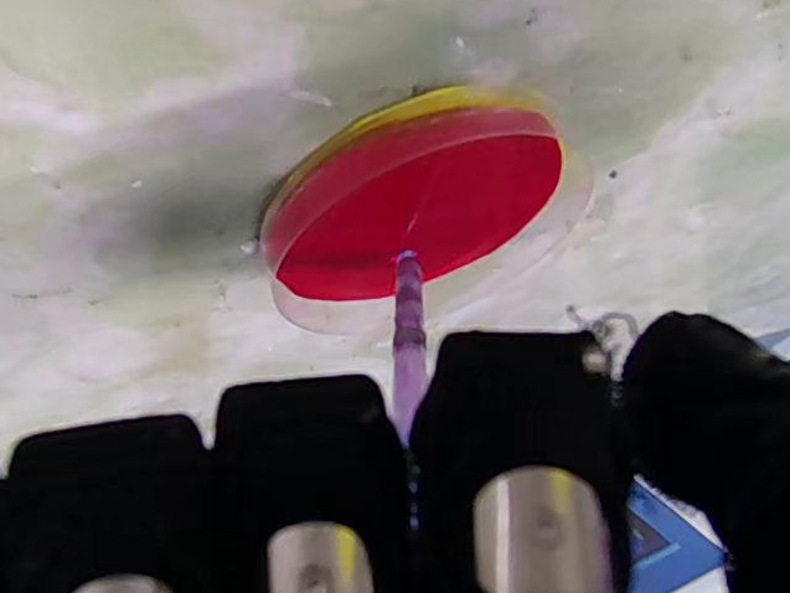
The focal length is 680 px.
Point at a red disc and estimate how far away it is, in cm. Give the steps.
Location: (440, 184)
Edges: (268, 259), (558, 142)
Apparent size = √((558 - 268)² + (259 - 142)²) = 313 px
Physical size ≈ 7.4 cm
Depth = focal length · physical size / apparent size = 680 · 7.4 / 313 = 16.1 cm
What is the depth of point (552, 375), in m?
0.074
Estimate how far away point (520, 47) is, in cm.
14.1
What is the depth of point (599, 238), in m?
0.236
